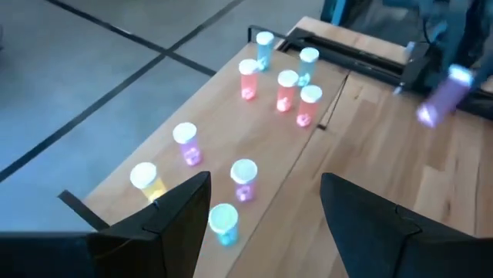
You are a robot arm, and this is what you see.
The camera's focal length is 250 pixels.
Operator: In a top-to-bottom list of what's in the photo, would the blue bottle at column 264, row 38 be placed after the pink medicine bottle at column 186, row 130?
Robot: No
Operator: If the pink medicine bottle at column 186, row 130 and the blue bottle at column 264, row 38 were swept rightward together in the camera's view, which of the pink medicine bottle at column 186, row 130 or the blue bottle at column 264, row 38 would be at the back, liable to be bumped from behind?
Robot: The pink medicine bottle
Operator: If the picture were mirrored vertically, on which side of the blue bottle at column 264, row 38 would the pink medicine bottle at column 186, row 130 show up, right or left?
Robot: Left
